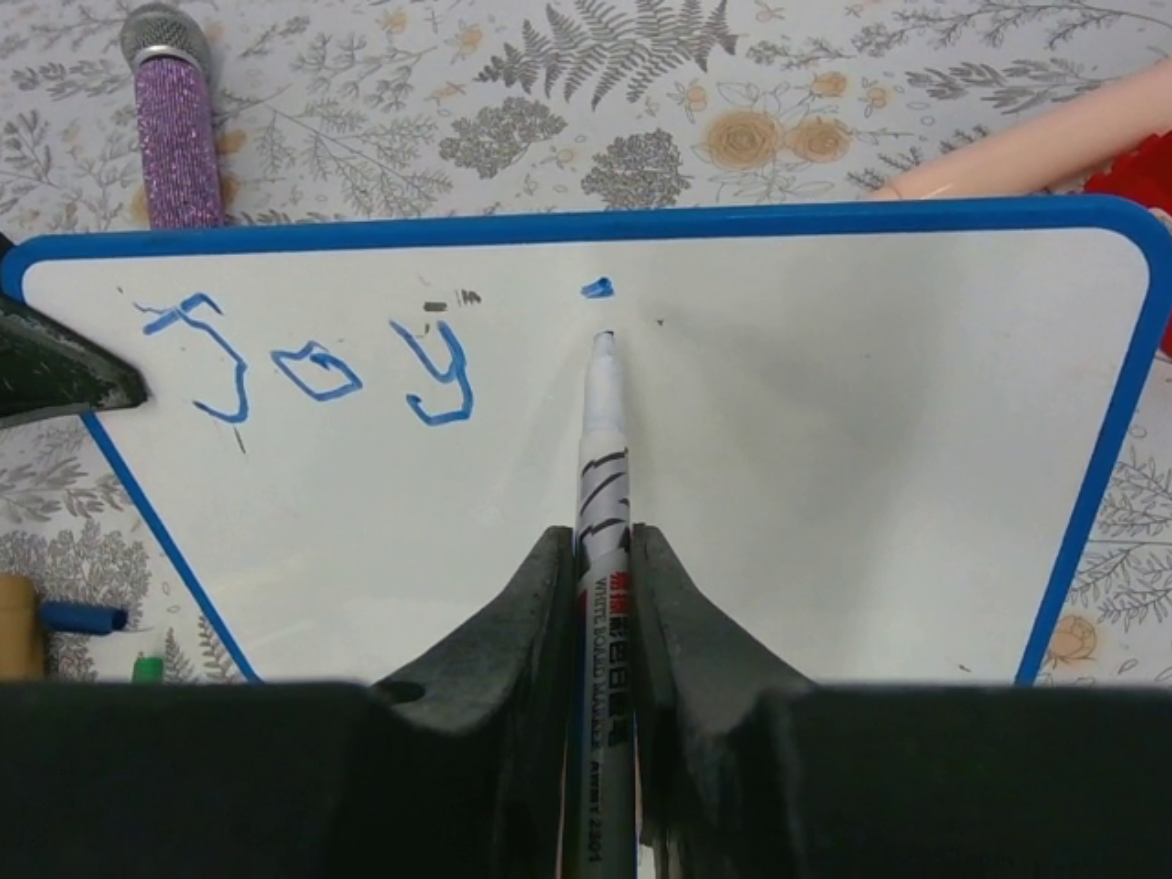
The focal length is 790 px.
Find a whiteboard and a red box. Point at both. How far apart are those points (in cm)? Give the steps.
Whiteboard: pixel (887, 356), depth ≈ 19.2 cm
Red box: pixel (1167, 174), depth ≈ 35.7 cm
Offset in the image plane ≈ 21.4 cm
Depth offset = 35.7 - 19.2 = 16.5 cm
Total distance = sqrt(offset in the image plane^2 + depth offset^2) = sqrt(21.4^2 + 16.5^2) = 27.0 cm
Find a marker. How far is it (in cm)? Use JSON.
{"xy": [601, 773], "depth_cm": 10.6}
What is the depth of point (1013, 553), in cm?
22.4
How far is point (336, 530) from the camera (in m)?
0.262
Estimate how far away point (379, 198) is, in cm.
45.8
